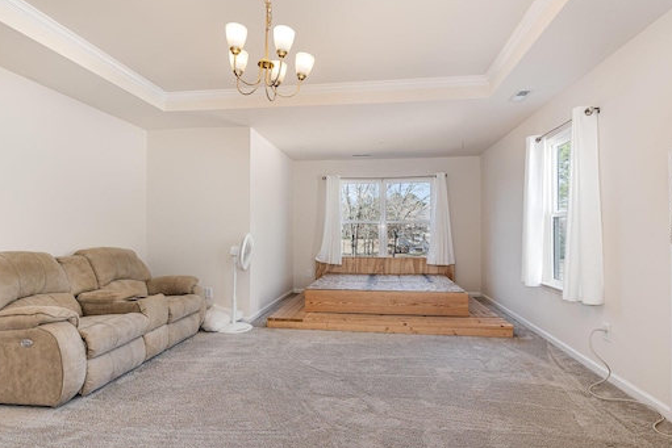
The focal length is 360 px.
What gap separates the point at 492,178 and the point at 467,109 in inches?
76.5

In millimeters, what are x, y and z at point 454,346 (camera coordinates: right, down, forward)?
(1167, 1207, 3413)

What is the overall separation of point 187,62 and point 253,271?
7.87 ft

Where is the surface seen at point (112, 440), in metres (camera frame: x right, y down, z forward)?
(-1.20, 1.17, 1.88)

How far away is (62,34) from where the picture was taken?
2712mm

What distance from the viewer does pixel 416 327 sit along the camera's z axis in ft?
12.6

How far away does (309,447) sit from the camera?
5.92 ft

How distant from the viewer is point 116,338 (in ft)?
8.38

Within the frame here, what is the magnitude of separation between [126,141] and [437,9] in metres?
3.66

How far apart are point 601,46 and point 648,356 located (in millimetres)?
2110

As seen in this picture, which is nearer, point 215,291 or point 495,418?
point 495,418

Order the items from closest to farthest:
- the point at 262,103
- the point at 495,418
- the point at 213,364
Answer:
the point at 495,418
the point at 213,364
the point at 262,103

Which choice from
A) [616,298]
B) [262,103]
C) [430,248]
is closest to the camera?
[616,298]

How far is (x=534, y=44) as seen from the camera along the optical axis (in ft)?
8.14

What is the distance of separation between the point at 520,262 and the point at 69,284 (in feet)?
15.4

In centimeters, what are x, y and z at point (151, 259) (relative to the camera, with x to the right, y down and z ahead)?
(-233, 46, 453)

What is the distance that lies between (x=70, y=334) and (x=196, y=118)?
2650mm

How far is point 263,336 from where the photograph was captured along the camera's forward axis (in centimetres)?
377

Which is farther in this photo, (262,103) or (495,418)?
(262,103)

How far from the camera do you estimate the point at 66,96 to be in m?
3.49

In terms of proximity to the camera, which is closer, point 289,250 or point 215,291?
point 215,291

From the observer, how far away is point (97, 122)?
3864mm

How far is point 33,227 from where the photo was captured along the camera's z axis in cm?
314
